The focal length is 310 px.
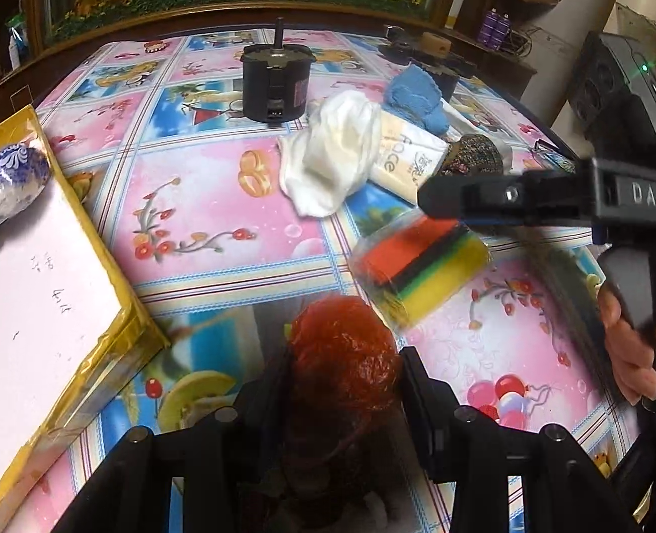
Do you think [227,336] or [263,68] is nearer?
[227,336]

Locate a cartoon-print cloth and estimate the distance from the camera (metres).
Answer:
(205, 196), 0.186 metres

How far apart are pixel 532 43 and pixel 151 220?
1966 millimetres

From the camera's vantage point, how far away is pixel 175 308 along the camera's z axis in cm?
13.9

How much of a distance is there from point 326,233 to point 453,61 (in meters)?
0.506

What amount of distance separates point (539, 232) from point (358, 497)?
0.243m

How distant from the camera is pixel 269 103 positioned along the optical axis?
0.227 metres

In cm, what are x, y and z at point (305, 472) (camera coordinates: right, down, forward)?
(-1.0, 8.3, 10.5)

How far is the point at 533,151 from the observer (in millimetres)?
316

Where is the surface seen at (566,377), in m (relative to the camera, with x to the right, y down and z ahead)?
(0.149, 0.070, 0.143)

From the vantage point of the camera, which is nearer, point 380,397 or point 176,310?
point 380,397

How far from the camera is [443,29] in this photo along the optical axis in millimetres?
1105

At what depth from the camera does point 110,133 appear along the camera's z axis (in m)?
0.220

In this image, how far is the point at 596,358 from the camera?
0.504ft

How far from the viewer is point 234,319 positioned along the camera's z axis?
14.2 cm

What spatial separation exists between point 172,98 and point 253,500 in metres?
0.349

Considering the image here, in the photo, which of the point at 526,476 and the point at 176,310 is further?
the point at 176,310

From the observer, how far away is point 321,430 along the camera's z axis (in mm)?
90
